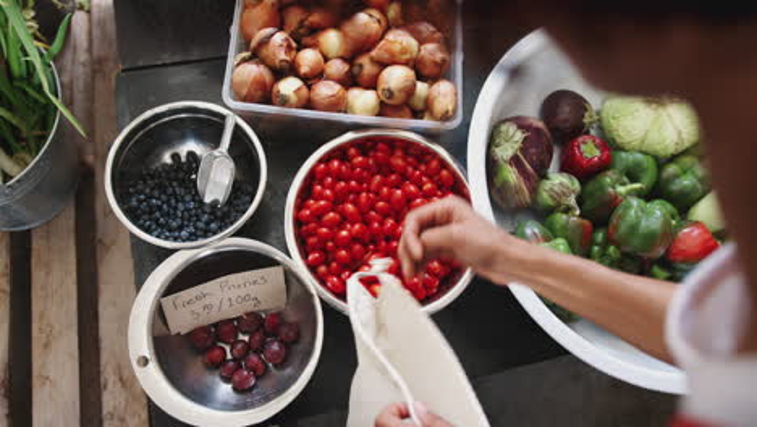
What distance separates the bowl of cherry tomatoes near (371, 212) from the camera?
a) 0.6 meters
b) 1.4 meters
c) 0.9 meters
b) 1.4 meters
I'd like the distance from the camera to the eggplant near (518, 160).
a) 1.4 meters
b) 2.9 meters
a) 1.4 meters
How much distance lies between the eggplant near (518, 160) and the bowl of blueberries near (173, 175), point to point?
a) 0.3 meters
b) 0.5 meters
b) 0.5 meters
